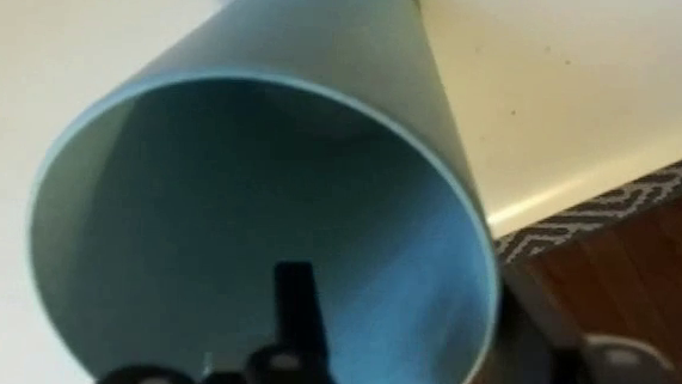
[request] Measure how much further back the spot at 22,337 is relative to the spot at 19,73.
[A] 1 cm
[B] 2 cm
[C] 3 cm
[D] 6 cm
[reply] [D]
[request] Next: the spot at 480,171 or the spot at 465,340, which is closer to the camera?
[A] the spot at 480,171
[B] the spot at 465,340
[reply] [B]
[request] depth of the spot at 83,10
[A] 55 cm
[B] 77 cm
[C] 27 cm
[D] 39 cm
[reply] [C]
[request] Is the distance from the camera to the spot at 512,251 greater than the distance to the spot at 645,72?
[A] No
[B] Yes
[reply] [B]
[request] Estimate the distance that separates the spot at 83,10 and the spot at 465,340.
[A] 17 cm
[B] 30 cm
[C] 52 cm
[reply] [A]
